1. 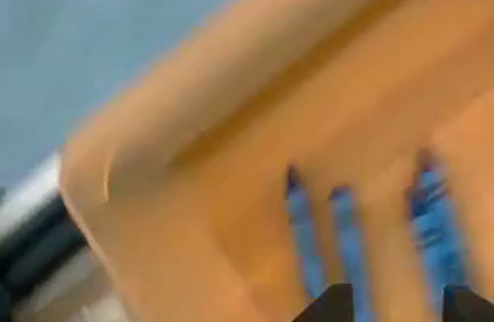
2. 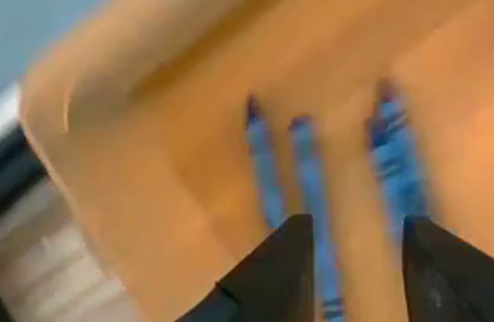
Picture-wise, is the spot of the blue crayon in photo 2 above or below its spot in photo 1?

above

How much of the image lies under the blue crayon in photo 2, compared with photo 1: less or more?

more

